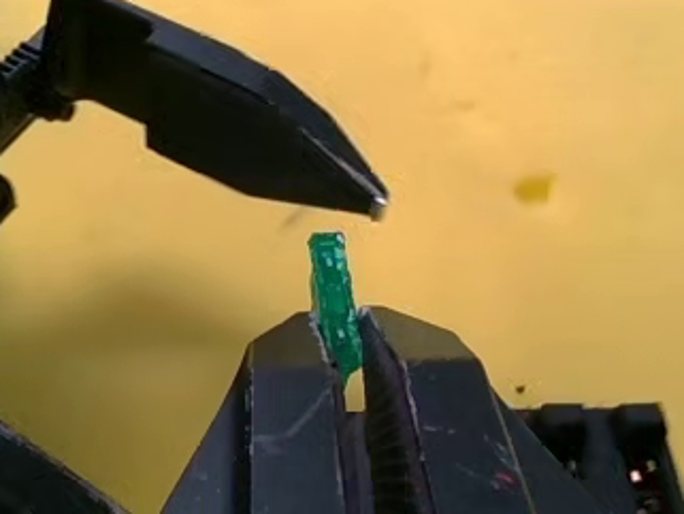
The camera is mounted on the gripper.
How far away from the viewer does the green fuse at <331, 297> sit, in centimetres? 10.6
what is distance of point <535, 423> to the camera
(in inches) 6.4
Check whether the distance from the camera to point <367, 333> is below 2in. no
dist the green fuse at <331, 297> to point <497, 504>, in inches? 1.8
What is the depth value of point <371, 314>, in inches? 3.9
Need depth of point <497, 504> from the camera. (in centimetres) 6.6
